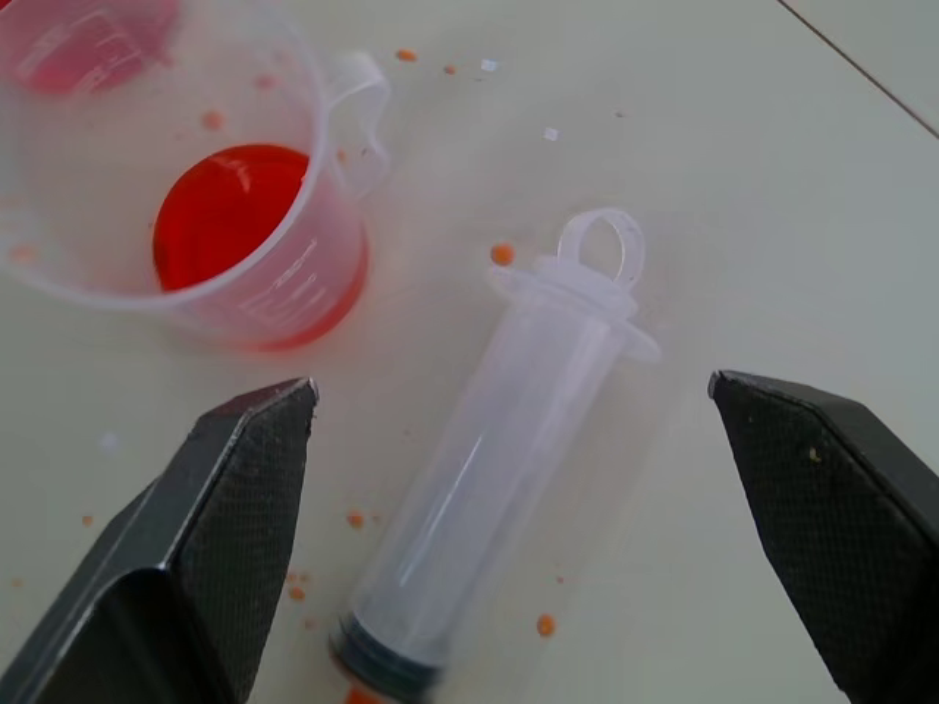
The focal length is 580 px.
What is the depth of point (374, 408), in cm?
19.4
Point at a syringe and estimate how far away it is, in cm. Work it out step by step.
Position in the image: (565, 329)
Edge pixels: (339, 662), (635, 225)
Size in pixels = √((635 − 339)² + (662 − 225)²) = 528 px
Real size ≈ 17.3 cm
Depth = focal length × real size / size in pixels = 580 × 17.3 / 528 = 19.0 cm
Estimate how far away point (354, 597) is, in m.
0.179
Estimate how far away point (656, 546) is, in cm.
18.7
